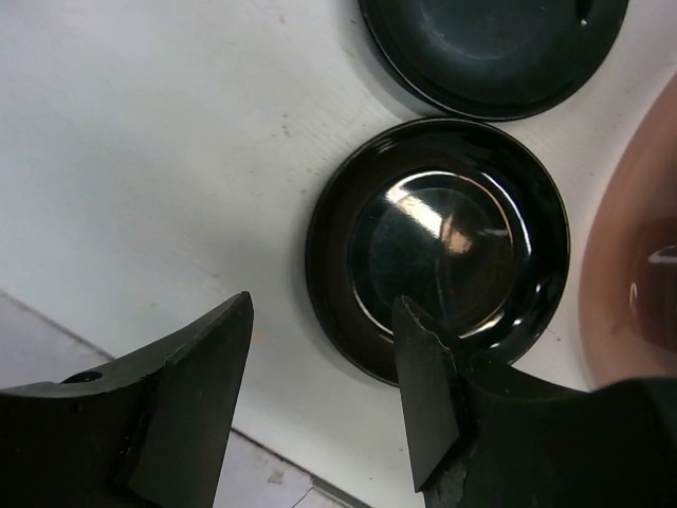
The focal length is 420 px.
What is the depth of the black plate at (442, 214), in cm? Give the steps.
True size ~ 14.8 cm
Edges: (306, 269), (566, 222)
Size in the image = sqrt((566 - 306)**2 + (269 - 222)**2) = 264 px
Distance from the camera = focal length * true size / size in the image = 420 * 14.8 / 264 = 23.5 cm
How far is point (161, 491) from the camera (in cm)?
7.9
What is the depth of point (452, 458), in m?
0.079
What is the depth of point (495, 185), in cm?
23.3
